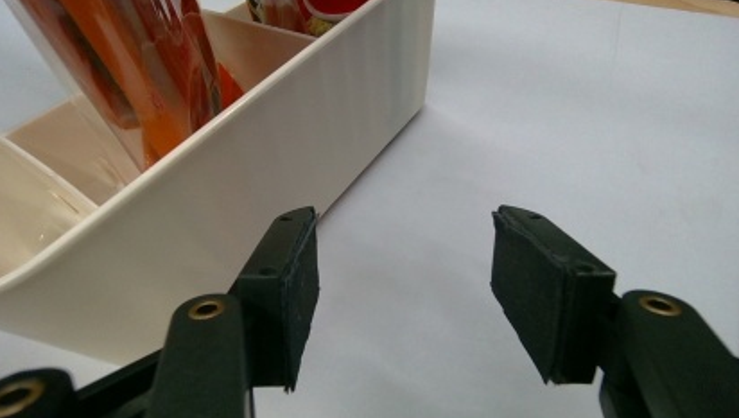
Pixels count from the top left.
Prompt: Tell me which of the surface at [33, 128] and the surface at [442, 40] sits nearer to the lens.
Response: The surface at [33, 128].

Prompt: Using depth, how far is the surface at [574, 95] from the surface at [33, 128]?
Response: 305 millimeters.

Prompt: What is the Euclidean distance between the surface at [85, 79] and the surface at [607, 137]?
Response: 245 millimeters.

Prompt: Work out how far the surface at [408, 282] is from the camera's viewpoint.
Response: 178 millimeters.

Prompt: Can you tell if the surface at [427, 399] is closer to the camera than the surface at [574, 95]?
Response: Yes.

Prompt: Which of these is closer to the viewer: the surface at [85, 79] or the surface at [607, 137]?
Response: The surface at [85, 79].

